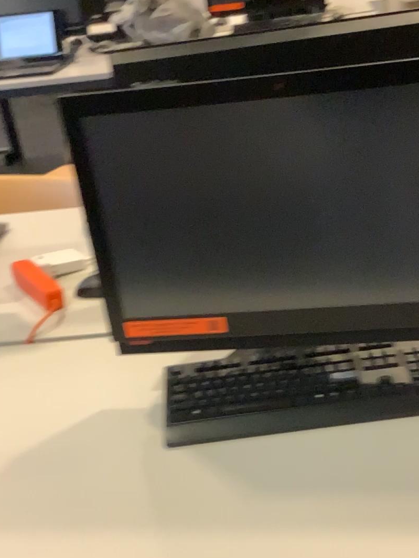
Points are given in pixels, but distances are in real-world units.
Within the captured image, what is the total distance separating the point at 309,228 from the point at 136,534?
463 mm

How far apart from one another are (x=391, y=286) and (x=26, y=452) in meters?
0.57

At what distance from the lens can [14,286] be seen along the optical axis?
177 centimetres

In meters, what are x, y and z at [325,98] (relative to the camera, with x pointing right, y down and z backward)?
(0.15, -0.23, -1.07)

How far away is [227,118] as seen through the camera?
1.11 m

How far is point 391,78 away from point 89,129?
39 centimetres

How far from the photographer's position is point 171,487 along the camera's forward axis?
43.6 inches

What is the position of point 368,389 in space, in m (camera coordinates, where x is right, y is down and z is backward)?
(0.23, 0.16, -1.21)

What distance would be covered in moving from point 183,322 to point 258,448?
216mm

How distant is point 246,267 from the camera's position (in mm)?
1192

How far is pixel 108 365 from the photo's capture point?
1.41 meters

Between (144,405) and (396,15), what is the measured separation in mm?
784

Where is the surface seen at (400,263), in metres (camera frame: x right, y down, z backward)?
(0.26, -0.02, -1.15)

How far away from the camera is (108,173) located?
115cm

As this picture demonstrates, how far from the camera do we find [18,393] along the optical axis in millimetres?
1380

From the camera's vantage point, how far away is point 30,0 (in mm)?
4152

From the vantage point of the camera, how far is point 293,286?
119cm
